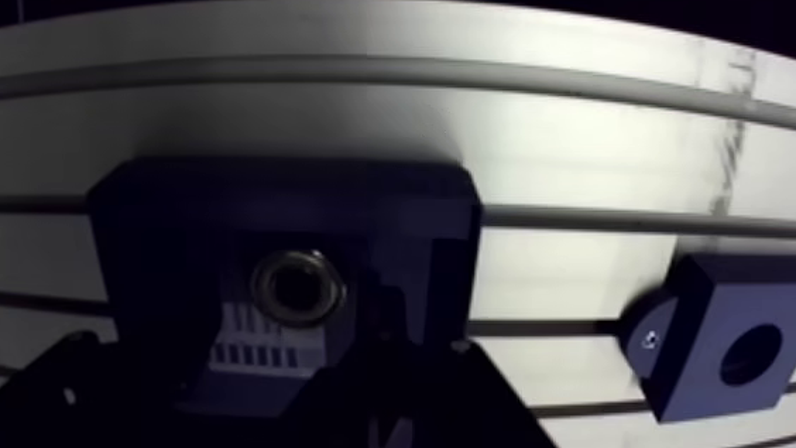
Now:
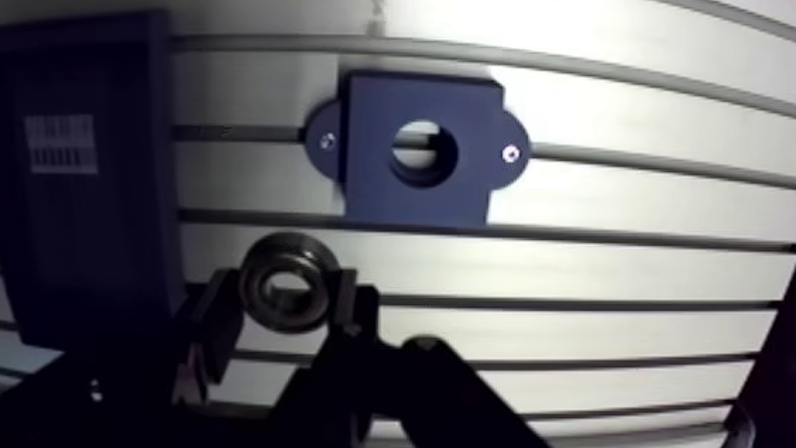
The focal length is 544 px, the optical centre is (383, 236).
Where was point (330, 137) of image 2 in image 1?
[653, 335]
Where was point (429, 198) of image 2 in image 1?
[739, 393]
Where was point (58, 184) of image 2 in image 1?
[257, 385]
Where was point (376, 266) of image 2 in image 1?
[646, 438]
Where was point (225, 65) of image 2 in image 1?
[537, 248]
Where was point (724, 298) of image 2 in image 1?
out of view
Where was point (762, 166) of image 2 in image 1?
out of view
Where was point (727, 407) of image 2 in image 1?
out of view
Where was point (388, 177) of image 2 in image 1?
[713, 379]
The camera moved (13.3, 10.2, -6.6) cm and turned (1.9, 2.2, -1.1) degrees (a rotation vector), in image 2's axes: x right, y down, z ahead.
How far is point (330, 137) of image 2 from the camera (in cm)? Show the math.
In image 1: (653, 335)
Lens distortion: too large to triangulate
Depth ≈ 27.5 cm
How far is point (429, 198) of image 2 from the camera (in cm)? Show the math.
In image 1: (739, 393)
Lens distortion: too large to triangulate
Depth ≈ 27.4 cm
